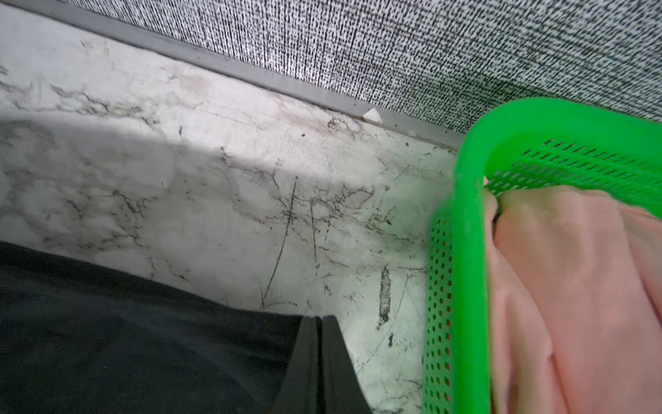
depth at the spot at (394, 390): 18.0 centimetres.
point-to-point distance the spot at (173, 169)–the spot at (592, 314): 30.5 centimetres.
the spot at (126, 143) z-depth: 20.5 centimetres.
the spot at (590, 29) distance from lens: 15.8 centimetres.
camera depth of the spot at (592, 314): 13.0 centimetres.
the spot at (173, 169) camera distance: 20.4 centimetres.
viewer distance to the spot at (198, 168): 20.6 centimetres.
